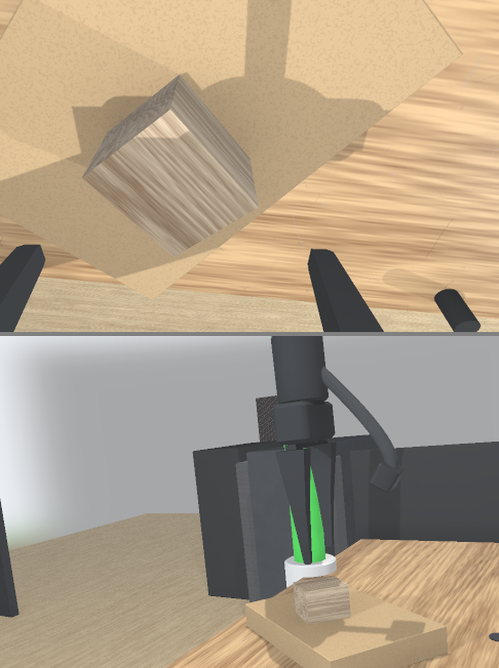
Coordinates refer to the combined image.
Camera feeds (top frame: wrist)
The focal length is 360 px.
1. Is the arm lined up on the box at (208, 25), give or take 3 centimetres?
no
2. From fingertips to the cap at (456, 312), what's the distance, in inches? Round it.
approx. 10 inches
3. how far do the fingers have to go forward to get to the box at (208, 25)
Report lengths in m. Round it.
approx. 0.08 metres
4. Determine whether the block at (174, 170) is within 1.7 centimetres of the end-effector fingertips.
no
